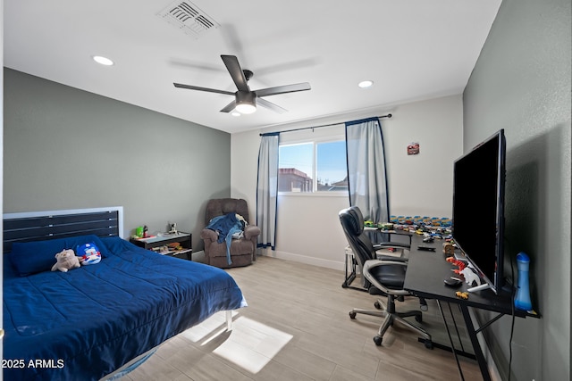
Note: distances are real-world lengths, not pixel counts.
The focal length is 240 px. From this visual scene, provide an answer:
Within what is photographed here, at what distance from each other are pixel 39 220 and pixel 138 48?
6.90 feet

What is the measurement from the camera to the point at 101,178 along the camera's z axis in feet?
10.1

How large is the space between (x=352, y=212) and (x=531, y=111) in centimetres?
144

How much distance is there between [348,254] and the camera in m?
3.39

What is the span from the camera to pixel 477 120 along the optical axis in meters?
2.18

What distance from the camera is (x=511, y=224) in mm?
1362

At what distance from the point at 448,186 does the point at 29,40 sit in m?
4.42

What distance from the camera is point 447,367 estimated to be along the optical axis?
1.75 m

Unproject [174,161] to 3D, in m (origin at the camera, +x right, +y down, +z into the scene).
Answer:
(-1.83, -0.48, 3.96)

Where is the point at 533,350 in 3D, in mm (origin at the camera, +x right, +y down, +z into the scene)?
(1147, 742, 1120)

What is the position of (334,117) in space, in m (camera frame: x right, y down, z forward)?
(0.78, -1.18, 3.88)

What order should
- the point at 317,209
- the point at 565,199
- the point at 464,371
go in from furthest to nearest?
the point at 317,209 > the point at 464,371 > the point at 565,199

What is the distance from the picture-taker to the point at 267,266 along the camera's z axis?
13.0 feet

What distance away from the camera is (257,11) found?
5.38ft

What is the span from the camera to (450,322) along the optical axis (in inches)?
92.0

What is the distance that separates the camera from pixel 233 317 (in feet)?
8.04

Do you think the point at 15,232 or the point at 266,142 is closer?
the point at 15,232

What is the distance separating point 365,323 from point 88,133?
3798 millimetres

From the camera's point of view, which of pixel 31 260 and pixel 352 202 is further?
pixel 352 202

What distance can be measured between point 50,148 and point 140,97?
1.13 m

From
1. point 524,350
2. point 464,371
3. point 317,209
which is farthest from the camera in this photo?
point 317,209

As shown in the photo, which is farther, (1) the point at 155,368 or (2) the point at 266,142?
(2) the point at 266,142

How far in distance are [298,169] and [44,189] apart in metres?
3.33
